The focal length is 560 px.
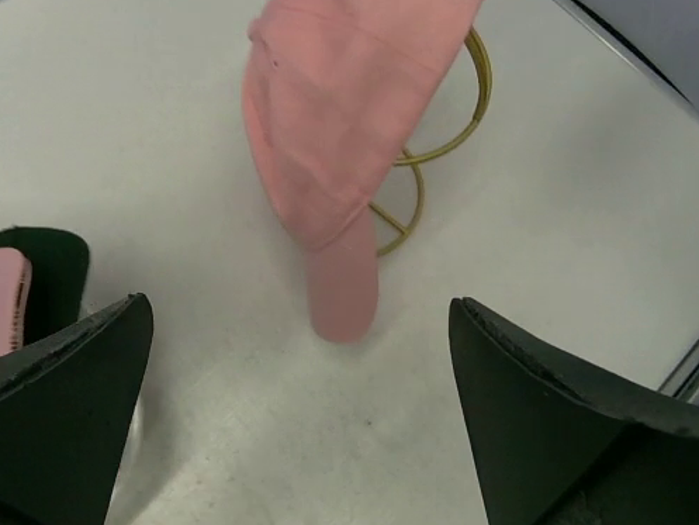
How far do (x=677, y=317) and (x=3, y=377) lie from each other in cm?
57.1

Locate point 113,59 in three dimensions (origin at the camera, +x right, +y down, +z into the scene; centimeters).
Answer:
(-23.3, -20.0, 52.5)

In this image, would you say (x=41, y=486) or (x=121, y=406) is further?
(x=121, y=406)

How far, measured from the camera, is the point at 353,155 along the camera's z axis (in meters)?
0.308

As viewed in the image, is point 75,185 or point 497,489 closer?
point 497,489

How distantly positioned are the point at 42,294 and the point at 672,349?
51.7 cm

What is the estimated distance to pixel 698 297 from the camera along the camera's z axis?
53.8cm

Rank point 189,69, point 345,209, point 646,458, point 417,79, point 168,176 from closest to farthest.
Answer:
point 646,458
point 417,79
point 345,209
point 168,176
point 189,69

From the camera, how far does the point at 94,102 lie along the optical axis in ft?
1.668

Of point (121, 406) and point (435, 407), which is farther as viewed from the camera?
point (435, 407)

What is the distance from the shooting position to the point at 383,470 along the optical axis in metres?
0.448

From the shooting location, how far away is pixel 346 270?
362 millimetres

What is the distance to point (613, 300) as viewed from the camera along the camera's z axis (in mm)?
524

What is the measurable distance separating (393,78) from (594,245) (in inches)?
13.32

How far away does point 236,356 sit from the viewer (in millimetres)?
458

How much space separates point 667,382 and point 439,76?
381 mm

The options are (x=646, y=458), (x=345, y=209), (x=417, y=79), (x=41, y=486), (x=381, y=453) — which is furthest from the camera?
(x=381, y=453)

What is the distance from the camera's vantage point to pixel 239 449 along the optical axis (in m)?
0.437

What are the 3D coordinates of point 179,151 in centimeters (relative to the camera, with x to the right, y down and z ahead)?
(-15.9, -10.4, 50.6)

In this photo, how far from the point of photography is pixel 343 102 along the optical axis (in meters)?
0.294

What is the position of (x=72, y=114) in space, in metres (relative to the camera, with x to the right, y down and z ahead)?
(-0.261, -0.139, 0.501)

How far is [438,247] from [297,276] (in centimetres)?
13.3

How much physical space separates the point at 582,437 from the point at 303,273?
1.366ft
